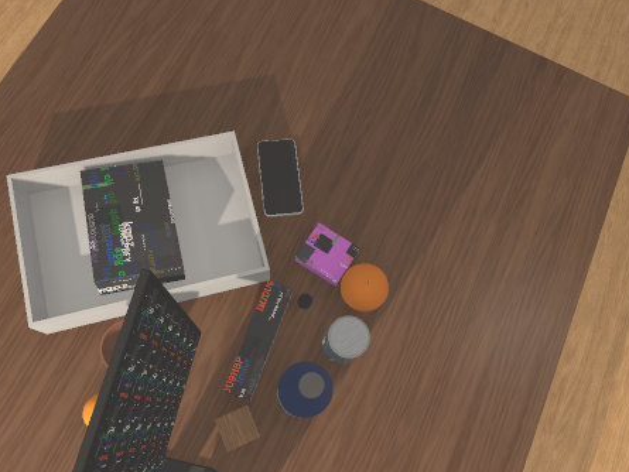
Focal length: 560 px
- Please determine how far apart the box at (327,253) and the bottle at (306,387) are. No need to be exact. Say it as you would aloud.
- thirty-seven centimetres
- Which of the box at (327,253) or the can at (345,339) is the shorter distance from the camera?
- the can
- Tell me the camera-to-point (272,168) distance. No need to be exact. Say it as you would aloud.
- one hundred six centimetres
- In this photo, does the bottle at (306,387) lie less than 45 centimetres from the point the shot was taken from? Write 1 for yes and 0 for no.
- 0
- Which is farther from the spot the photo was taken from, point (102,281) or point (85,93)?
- point (85,93)
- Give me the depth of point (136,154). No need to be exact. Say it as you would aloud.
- ninety-eight centimetres
